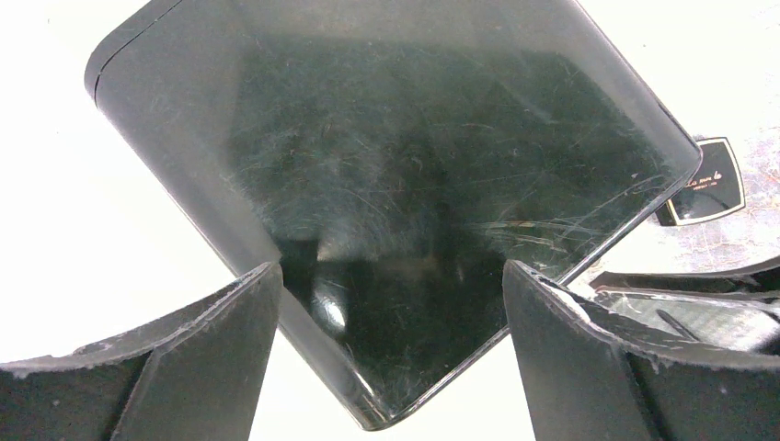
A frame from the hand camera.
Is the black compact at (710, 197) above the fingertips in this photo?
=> Yes.
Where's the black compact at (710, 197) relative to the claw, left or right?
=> Easy: right.
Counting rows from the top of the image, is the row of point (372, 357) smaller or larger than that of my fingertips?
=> The row number is larger for point (372, 357).
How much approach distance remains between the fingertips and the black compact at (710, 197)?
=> 5.4 in ahead.
